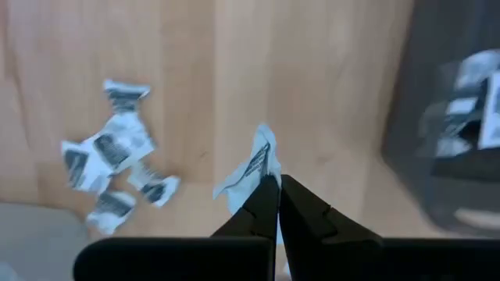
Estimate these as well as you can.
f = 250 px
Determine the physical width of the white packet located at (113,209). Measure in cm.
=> Just about 3 cm.
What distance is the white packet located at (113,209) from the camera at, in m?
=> About 0.25 m from the camera.
